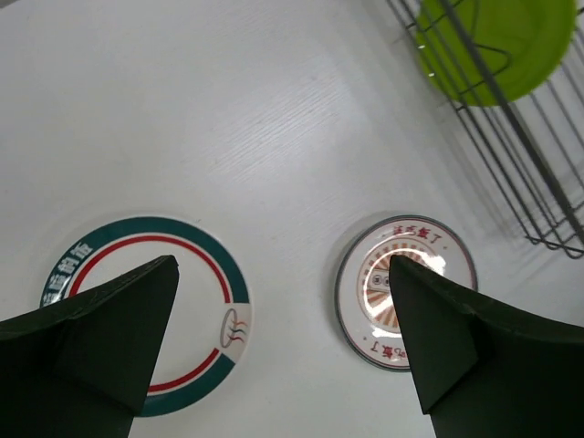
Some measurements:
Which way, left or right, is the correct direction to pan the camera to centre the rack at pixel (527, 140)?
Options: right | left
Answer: right
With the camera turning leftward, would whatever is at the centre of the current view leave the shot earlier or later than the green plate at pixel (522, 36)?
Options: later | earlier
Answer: later
